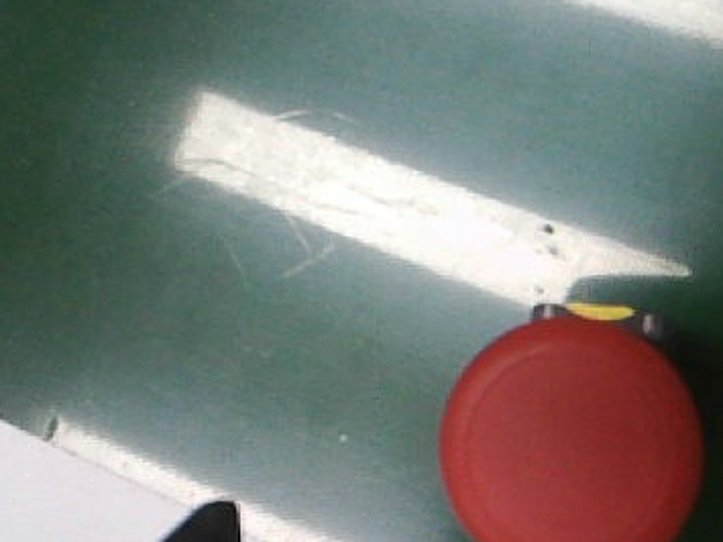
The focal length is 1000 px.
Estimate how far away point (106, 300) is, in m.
0.23
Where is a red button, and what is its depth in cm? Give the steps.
Location: (571, 451)
Edges: (440, 452), (701, 452)
Apparent size = 701 − 440 = 261 px
Physical size ≈ 4.0 cm
Depth = focal length × physical size / apparent size = 1000 × 4.0 / 261 = 15.3 cm
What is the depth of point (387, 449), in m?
0.22
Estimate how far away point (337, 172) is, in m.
0.23
